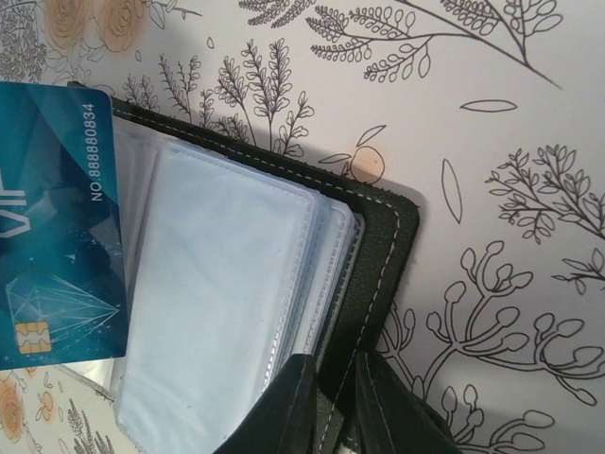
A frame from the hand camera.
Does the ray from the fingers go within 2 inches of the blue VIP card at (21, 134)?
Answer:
Nope
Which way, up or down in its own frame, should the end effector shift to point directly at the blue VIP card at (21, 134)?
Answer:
Up
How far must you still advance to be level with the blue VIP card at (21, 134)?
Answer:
34 millimetres
